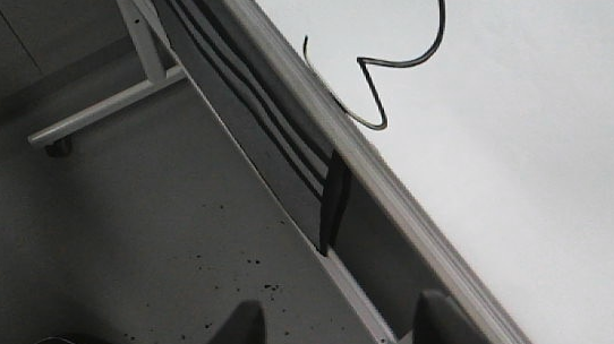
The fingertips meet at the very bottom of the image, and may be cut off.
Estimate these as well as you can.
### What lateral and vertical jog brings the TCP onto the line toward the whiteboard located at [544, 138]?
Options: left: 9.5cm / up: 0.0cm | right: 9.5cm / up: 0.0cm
right: 9.5cm / up: 0.0cm

